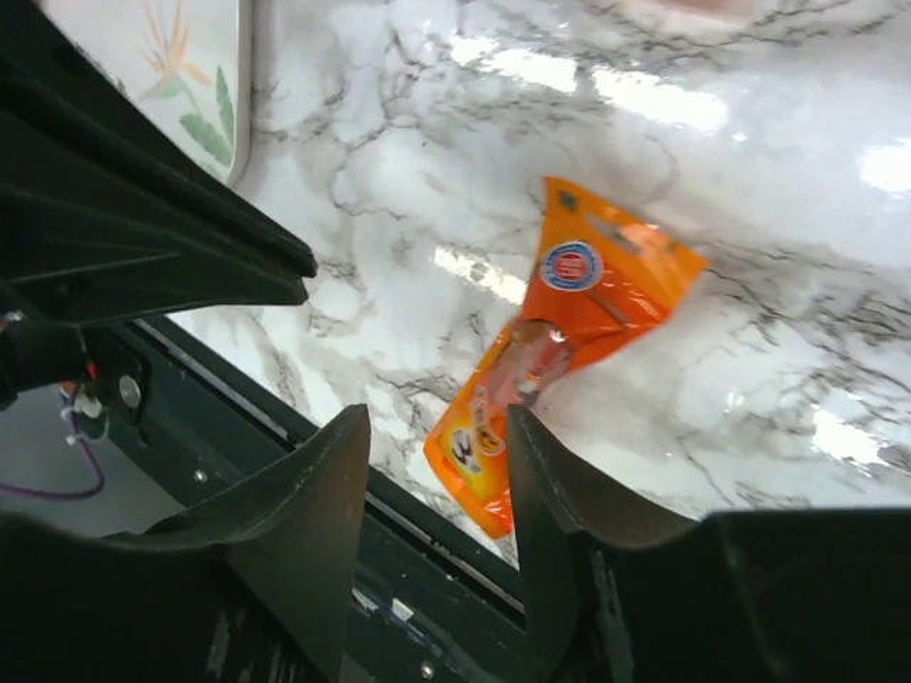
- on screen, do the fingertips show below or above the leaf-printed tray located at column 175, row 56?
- Below.
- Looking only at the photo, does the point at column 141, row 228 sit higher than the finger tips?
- Yep.
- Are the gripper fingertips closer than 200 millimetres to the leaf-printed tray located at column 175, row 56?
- Nope.
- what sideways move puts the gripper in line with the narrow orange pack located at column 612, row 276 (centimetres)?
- 7.1 centimetres right.
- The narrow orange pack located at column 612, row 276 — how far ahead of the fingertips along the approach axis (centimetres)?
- About 9.0 centimetres.
